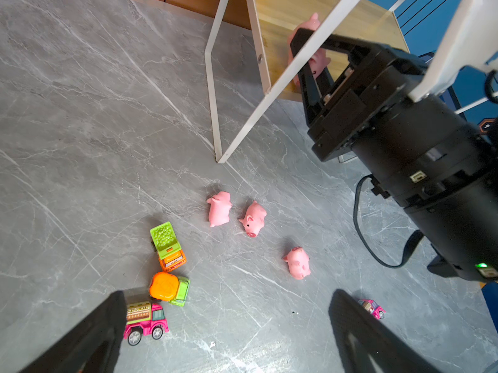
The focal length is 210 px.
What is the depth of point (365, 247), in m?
0.409
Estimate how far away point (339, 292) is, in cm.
9.3
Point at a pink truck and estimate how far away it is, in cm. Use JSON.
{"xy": [147, 321], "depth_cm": 22.3}
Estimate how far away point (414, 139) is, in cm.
12.8
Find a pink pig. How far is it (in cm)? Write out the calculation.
Position in the image: (252, 222)
Edge pixels: (245, 230), (263, 208)
Span in the image = sqrt((263 - 245)^2 + (230 - 208)^2) = 28 px
Physical span ≈ 4.1 cm
Distance from the camera = focal length * physical span / span in the image = 210 * 4.1 / 28 = 30.7 cm
